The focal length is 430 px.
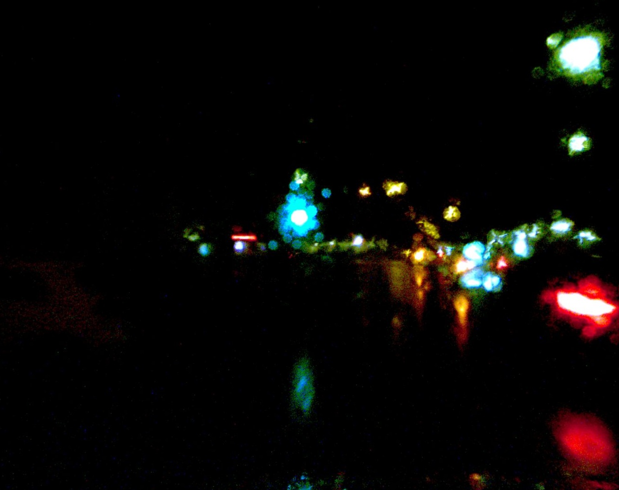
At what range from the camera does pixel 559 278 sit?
18.8 ft

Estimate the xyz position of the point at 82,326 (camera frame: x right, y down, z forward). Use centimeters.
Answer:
(-214, 78, 430)

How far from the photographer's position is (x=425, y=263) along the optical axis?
25.8 metres

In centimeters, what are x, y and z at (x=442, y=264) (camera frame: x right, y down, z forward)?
(819, 117, 2570)

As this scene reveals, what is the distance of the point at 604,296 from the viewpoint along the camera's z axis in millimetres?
4344

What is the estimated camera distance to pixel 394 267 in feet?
93.3

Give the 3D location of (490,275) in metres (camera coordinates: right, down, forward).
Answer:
(6.41, 1.07, 14.71)

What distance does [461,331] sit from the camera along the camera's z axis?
8.07m

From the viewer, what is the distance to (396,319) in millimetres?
9451

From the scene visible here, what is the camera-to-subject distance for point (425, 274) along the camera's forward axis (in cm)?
2582

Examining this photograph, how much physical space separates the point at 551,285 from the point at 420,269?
20.5m

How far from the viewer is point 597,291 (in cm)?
444

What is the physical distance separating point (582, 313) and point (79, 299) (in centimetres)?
525

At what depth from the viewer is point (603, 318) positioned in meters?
4.28

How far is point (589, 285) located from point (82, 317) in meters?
5.29

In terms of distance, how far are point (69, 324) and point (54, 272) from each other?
0.63 metres
